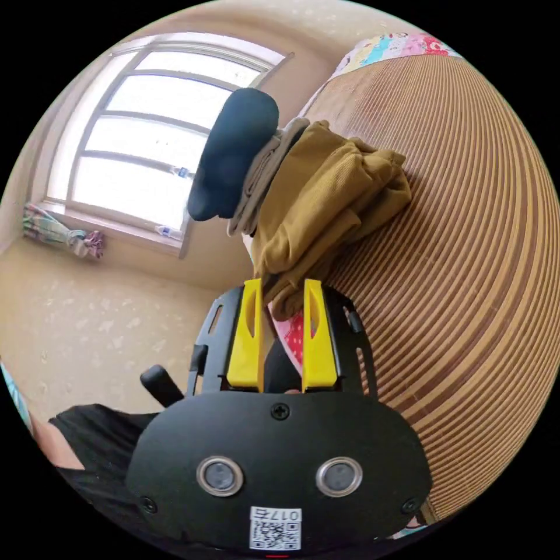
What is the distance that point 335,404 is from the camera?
0.045 m

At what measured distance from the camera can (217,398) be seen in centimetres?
4.6

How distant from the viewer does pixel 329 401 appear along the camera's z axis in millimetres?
46

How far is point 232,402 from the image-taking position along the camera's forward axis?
0.149ft

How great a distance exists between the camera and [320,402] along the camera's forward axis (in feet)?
0.150

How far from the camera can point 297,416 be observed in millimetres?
42

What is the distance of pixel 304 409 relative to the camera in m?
0.044

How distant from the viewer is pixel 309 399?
4.7cm
